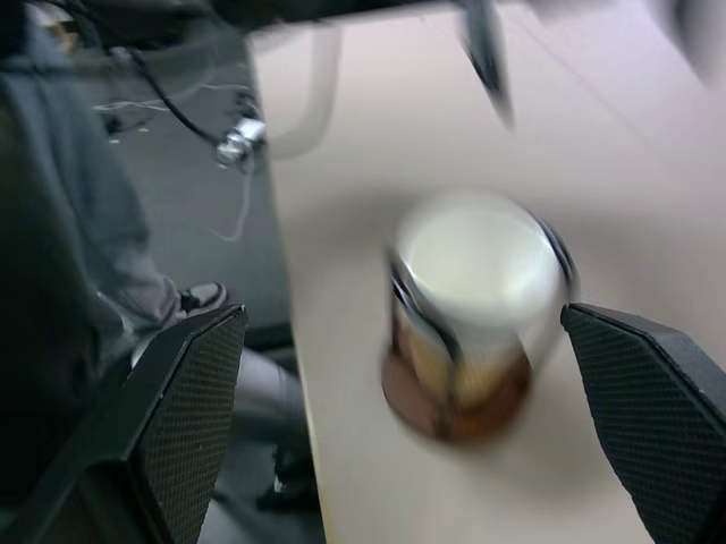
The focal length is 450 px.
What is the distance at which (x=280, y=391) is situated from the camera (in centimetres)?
52.4

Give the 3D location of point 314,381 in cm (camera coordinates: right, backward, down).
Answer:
(-3.0, -32.0, 7.9)

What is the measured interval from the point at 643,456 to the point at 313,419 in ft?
0.820

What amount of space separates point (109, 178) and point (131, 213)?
97mm

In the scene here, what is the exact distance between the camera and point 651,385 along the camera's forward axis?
2.83 inches

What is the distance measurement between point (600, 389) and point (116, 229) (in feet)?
3.438

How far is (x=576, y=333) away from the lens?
0.326ft

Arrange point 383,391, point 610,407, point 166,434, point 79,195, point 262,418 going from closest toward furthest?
point 166,434, point 610,407, point 383,391, point 262,418, point 79,195

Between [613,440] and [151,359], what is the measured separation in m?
0.084

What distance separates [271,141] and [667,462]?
476 millimetres

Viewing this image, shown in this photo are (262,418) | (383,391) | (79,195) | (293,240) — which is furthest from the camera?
(79,195)

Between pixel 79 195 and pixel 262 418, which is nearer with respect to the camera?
pixel 262 418

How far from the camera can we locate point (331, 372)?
12.68 inches

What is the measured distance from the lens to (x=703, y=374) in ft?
0.218

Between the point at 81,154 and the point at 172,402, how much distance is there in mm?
947

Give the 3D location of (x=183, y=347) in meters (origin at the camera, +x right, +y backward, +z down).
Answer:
(-0.028, -0.073, 0.013)

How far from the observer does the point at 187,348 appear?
73 mm

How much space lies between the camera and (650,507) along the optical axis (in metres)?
0.073

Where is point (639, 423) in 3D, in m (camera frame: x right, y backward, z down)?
(0.048, -0.076, 0.026)

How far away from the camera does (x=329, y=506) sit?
0.888ft

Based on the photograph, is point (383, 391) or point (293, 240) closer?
point (383, 391)

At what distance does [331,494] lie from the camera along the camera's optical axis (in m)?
0.274

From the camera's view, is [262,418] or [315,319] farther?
[262,418]
